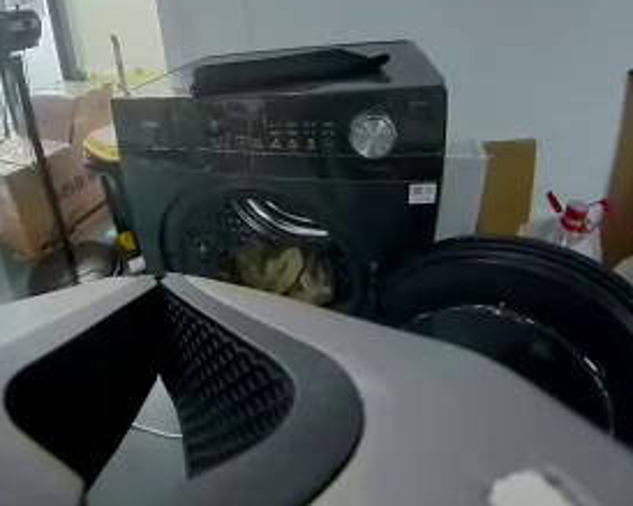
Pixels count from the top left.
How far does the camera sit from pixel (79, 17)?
Looks like 129.1 centimeters.

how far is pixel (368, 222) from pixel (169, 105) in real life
Just about 37.6 centimeters.

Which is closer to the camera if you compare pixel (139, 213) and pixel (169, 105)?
Pretty sure it's pixel (169, 105).

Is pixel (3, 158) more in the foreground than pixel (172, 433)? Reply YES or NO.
NO

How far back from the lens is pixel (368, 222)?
Maybe 58.9 centimeters.

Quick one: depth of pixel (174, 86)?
The depth is 55.8 centimeters.

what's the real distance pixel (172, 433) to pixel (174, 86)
About 87.7 centimeters, straight-line.

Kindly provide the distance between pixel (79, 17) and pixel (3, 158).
96.8 centimeters or so.

